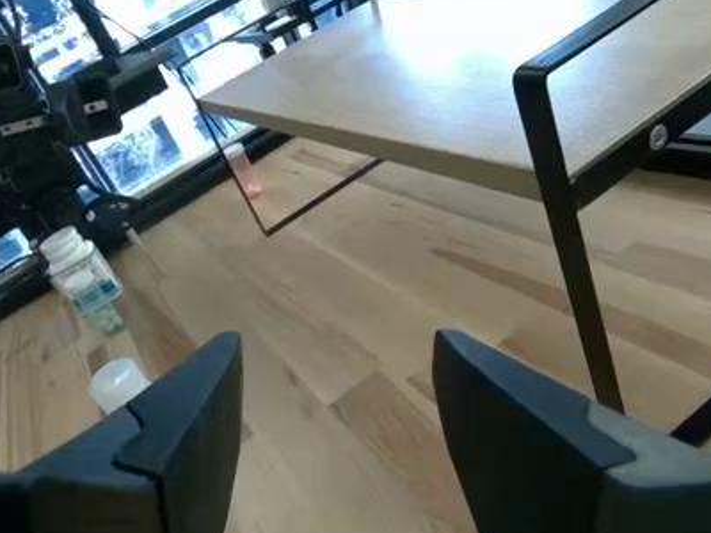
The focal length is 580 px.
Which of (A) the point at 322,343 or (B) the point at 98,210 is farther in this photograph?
(B) the point at 98,210

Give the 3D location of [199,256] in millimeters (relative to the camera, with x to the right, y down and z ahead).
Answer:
(-164, -10, 591)

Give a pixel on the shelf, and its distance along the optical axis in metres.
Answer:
(495,66), 0.272 metres

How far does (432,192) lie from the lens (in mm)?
519

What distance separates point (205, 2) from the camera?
3.414 m

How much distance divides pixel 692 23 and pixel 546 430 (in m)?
0.217

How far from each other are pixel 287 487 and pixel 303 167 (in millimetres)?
445

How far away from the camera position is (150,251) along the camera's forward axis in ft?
2.138

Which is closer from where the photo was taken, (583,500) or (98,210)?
(583,500)

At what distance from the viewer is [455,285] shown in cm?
40.1

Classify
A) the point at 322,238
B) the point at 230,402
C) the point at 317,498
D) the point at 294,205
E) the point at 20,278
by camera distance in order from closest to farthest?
the point at 230,402
the point at 317,498
the point at 322,238
the point at 294,205
the point at 20,278

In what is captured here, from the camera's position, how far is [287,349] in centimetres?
40.9

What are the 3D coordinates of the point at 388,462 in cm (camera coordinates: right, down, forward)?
(1.6, 10.1, 30.1)

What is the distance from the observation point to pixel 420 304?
397 mm

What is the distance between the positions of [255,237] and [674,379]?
0.392 m

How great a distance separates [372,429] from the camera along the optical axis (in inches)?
12.73

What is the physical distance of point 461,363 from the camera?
0.308ft

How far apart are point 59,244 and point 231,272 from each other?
0.519 feet
